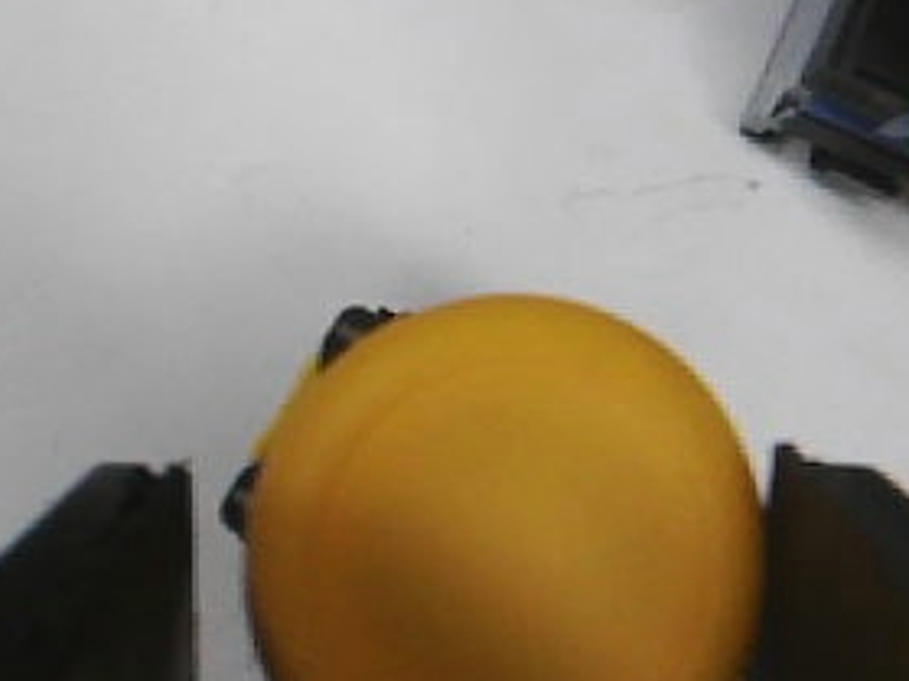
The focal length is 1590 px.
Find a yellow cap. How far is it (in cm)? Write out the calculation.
Location: (509, 552)
Endpoints: (249, 563), (760, 563)
Apparent span = 760 - 249 = 511 px
Real span ≈ 3.8 cm
Distance from the camera = focal length × real span / apparent span = 1590 × 3.8 / 511 = 11.8 cm
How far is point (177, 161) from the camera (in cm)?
19.3
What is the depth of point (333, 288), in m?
0.192
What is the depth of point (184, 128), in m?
0.193
